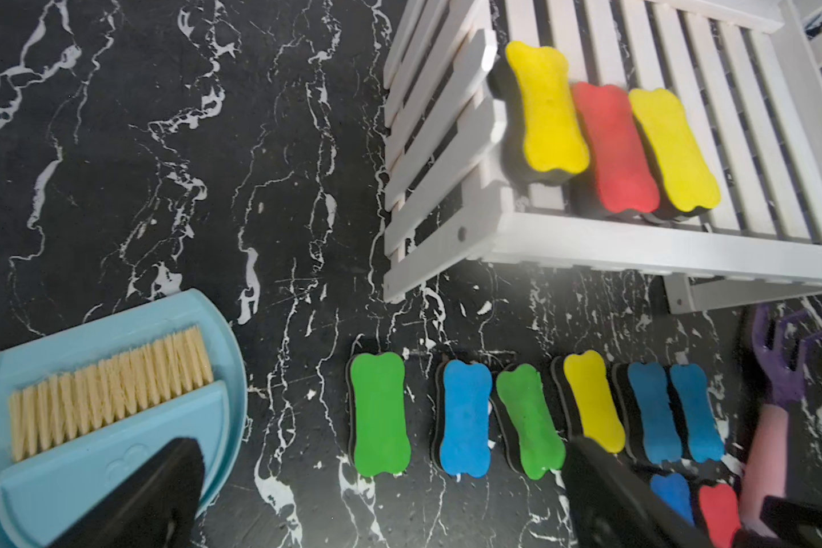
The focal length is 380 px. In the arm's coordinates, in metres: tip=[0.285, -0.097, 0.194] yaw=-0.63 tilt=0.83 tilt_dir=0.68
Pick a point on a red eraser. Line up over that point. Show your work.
Red eraser: pixel (627, 188)
Where the gripper would land: (313, 409)
Gap right in the image ~ 0.132 m
Gap up in the image ~ 0.101 m
Image right, in the arm's axes = (cos(yaw), sin(yaw)) = (cos(-0.63), sin(-0.63)) = (0.808, -0.589)
Image up, in the arm's axes = (-sin(yaw), cos(yaw)) = (0.589, 0.808)
Move = gap right * image right + gap up * image up = 0.132 * (0.808, -0.589) + 0.101 * (0.589, 0.808) = (0.166, 0.004) m
New position = tip + move = (0.285, -0.097) + (0.166, 0.004) = (0.451, -0.093) m
Distance to move = sqrt(0.166**2 + 0.004**2) = 0.166 m
Lined up before moving (within 0.02 m)? 0.166 >= 0.02, so no
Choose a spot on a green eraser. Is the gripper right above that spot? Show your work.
Green eraser: pixel (376, 374)
Where the gripper would land: (313, 409)
Gap right in the image ~ 0.040 m
Gap up in the image ~ 0.022 m
Image right, in the arm's axes = (cos(yaw), sin(yaw)) = (cos(-0.63), sin(-0.63)) = (0.808, -0.589)
Image up, in the arm's axes = (-sin(yaw), cos(yaw)) = (0.589, 0.808)
Move = gap right * image right + gap up * image up = 0.040 * (0.808, -0.589) + 0.022 * (0.589, 0.808) = (0.045, -0.006) m
New position = tip + move = (0.285, -0.097) + (0.045, -0.006) = (0.330, -0.103) m
Distance to move = sqrt(0.045**2 + (-0.006)**2) = 0.045 m
Lined up (within 0.02 m)? 0.045 >= 0.02, so no
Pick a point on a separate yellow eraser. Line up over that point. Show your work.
Separate yellow eraser: pixel (692, 190)
Where the gripper would land: (313, 409)
Gap right in the image ~ 0.175 m
Gap up in the image ~ 0.105 m
Image right, in the arm's axes = (cos(yaw), sin(yaw)) = (cos(-0.63), sin(-0.63)) = (0.808, -0.589)
Image up, in the arm's axes = (-sin(yaw), cos(yaw)) = (0.589, 0.808)
Move = gap right * image right + gap up * image up = 0.175 * (0.808, -0.589) + 0.105 * (0.589, 0.808) = (0.203, -0.018) m
New position = tip + move = (0.285, -0.097) + (0.203, -0.018) = (0.488, -0.115) m
Distance to move = sqrt(0.203**2 + (-0.018)**2) = 0.204 m
Lined up before moving (within 0.02 m)? 0.204 >= 0.02, so no
